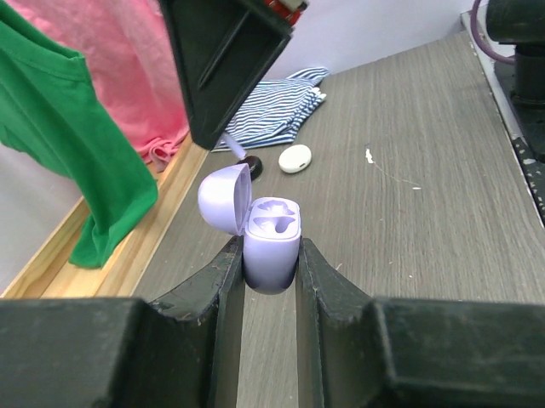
Which would the camera see as farther away: the surface at (x=79, y=116) or the lilac charging case located at (x=270, y=247)?

The surface at (x=79, y=116) is deeper.

Which would the camera see as farther away: the surface at (x=227, y=158) or the surface at (x=353, y=237)?

The surface at (x=227, y=158) is deeper.

Which would the camera see as farther away: the surface at (x=438, y=256) or the surface at (x=299, y=65)?

The surface at (x=299, y=65) is deeper.

Guess how far the surface at (x=55, y=70) is from the lens. Answer in inches. Round it.

About 14 in.

please estimate depth for the surface at (x=427, y=234)
Answer in inches. Round it.

Estimated at 13 in.

